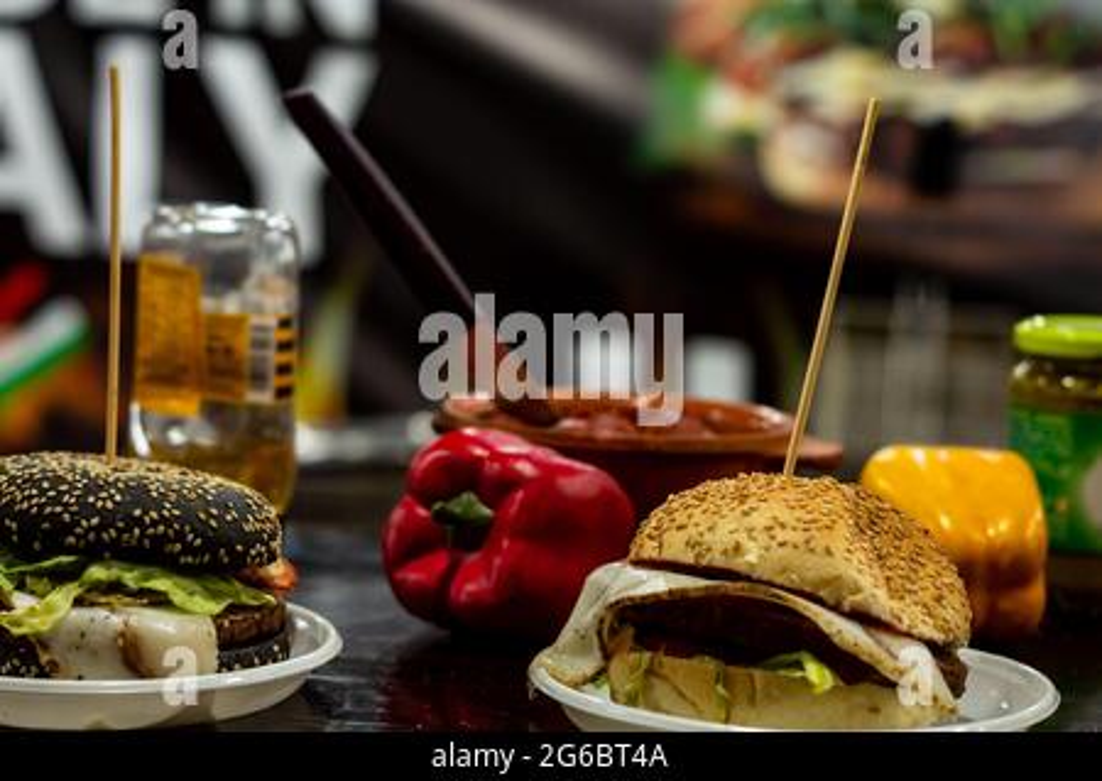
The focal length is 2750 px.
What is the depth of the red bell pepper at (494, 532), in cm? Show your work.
Edge pixels: (408, 468), (625, 552)
Physical size ≈ 9.0 cm
Apparent size = √((625 − 408)² + (552 − 468)²) = 233 px
Distance from the camera = focal length × physical size / apparent size = 2750 × 9.0 / 233 = 106.2 cm
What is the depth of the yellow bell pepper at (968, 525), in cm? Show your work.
Edge pixels: (893, 444), (1035, 631)
Physical size ≈ 9.3 cm
Apparent size = √((1035 − 893)² + (631 − 444)²) = 235 px
Distance from the camera = focal length × physical size / apparent size = 2750 × 9.3 / 235 = 108.8 cm
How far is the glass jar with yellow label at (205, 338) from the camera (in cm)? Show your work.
Edge pixels: (221, 204), (217, 474)
Physical size ≈ 11.9 cm
Apparent size = √((221 − 217)² + (474 − 204)²) = 270 px
Distance from the camera = focal length × physical size / apparent size = 2750 × 11.9 / 270 = 121.2 cm
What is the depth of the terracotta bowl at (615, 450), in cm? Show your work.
Edge pixels: (432, 425), (793, 425)
Physical size ≈ 14.5 cm
Apparent size = 793 − 432 = 361 px
Distance from the camera = focal length × physical size / apparent size = 2750 × 14.5 / 361 = 110.5 cm
